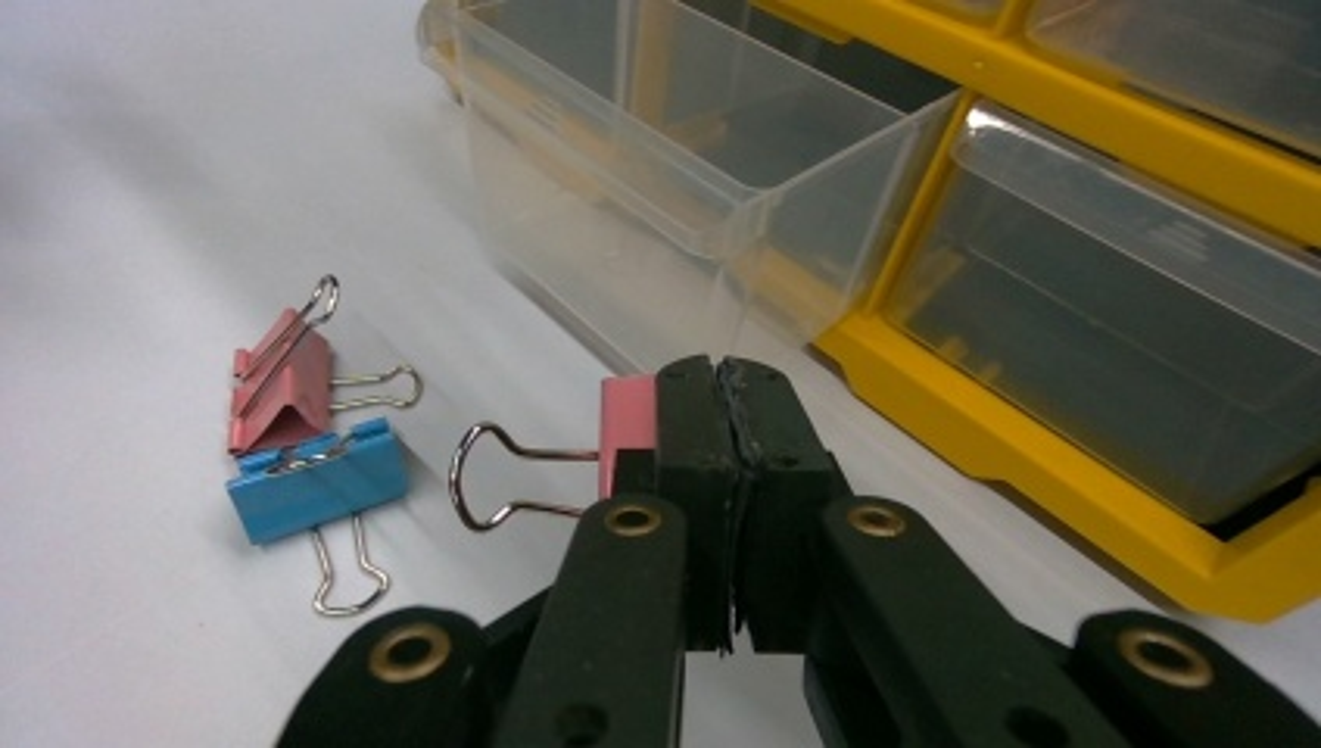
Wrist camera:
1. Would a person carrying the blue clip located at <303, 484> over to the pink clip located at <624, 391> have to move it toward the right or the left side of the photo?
Right.
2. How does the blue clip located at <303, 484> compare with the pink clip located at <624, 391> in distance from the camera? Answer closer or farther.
Farther.
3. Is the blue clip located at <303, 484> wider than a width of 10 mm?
Yes.
